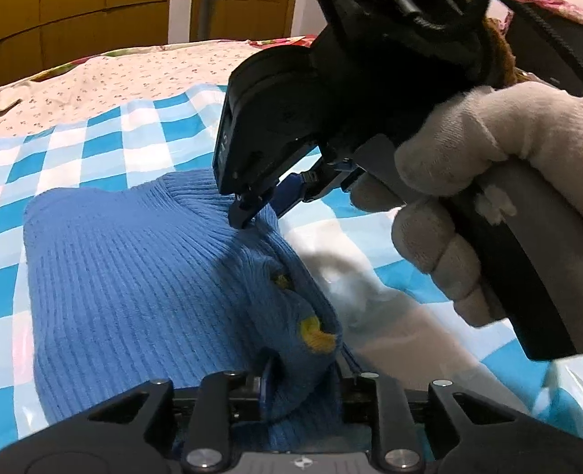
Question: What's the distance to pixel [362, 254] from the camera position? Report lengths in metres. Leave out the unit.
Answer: 0.263

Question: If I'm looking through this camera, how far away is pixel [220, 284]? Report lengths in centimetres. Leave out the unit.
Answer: 17.8

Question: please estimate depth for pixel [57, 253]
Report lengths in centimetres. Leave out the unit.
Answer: 17.9

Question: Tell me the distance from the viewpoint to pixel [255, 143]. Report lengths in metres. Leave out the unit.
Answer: 0.128

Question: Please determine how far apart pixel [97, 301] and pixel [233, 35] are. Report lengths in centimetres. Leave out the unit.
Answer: 290.8

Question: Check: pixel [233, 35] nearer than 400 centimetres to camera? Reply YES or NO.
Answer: YES

